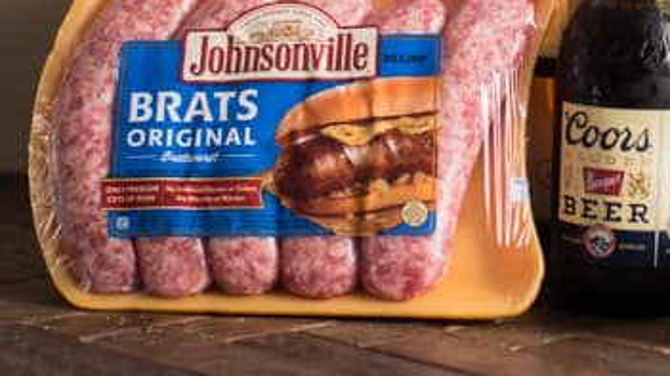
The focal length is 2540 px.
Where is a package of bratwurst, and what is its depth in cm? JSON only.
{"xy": [293, 132], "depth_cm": 109.4}
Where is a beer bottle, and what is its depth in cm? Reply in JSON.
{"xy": [630, 130], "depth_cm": 108.1}
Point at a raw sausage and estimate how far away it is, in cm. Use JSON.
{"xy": [327, 250], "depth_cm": 108.8}
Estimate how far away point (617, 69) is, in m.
1.085
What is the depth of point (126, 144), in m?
1.097
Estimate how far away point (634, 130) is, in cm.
108.1
